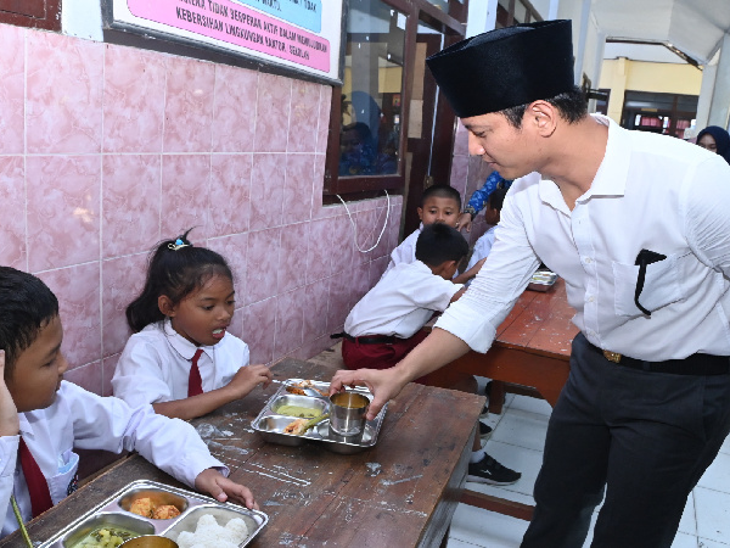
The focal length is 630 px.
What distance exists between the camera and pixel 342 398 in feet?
5.18

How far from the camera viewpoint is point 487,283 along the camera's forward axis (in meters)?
1.89

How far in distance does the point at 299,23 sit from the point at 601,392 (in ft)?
6.79

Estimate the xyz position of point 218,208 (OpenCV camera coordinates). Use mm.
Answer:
(-598, -265, 2543)

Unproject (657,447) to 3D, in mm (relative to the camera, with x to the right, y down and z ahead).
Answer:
(723, 429, 1571)

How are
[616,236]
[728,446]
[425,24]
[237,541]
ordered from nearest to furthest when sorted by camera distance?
[237,541] < [616,236] < [728,446] < [425,24]

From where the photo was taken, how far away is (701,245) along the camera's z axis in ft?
4.74

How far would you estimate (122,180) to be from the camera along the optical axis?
206 centimetres

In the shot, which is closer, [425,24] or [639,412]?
[639,412]

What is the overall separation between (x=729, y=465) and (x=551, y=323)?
158 centimetres

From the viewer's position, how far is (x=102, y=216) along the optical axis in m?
2.01

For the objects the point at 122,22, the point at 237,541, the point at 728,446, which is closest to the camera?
the point at 237,541

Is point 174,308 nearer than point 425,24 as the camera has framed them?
Yes

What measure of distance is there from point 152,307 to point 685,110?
2195cm

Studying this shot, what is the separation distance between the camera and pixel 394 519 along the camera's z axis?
1.21m

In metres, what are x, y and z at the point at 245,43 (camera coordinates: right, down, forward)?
(-0.47, -0.91, 2.46)

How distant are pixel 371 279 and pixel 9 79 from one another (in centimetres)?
279

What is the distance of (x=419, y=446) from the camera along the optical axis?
1535 mm

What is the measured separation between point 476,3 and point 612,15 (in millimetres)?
7989

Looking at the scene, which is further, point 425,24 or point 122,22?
point 425,24

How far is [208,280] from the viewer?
202 centimetres

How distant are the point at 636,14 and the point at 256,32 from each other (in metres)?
11.2

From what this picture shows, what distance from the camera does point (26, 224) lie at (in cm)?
176
